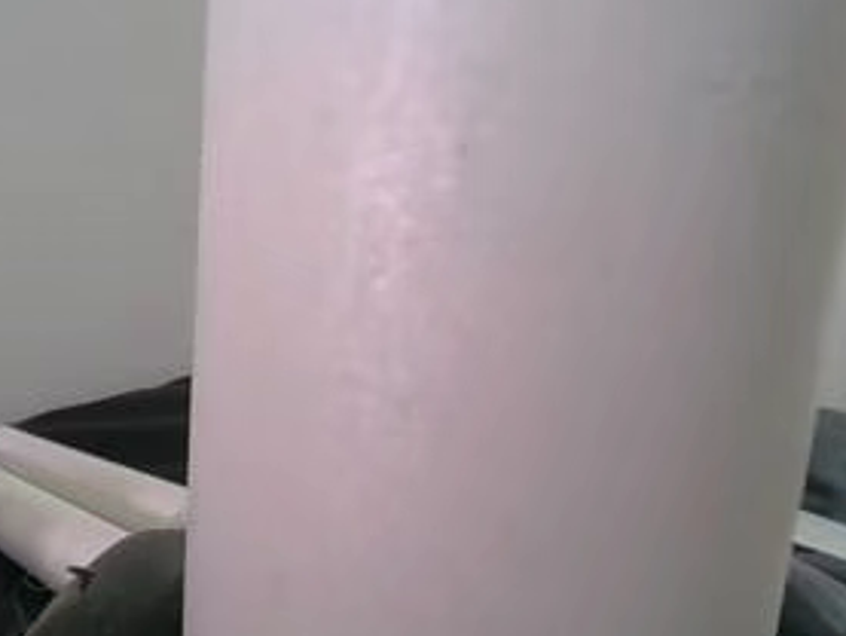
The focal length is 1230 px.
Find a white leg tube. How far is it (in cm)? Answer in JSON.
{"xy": [548, 10], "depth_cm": 5.6}
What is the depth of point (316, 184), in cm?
6.1
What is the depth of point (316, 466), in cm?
6.3
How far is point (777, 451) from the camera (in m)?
0.063
